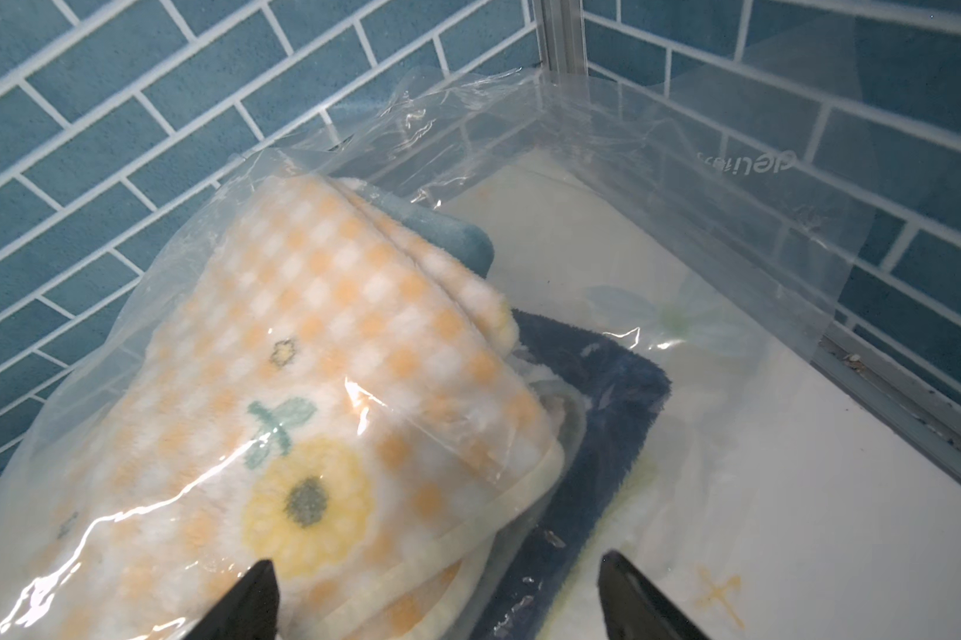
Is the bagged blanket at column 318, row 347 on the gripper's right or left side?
left
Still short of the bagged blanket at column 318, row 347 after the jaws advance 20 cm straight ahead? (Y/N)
N.
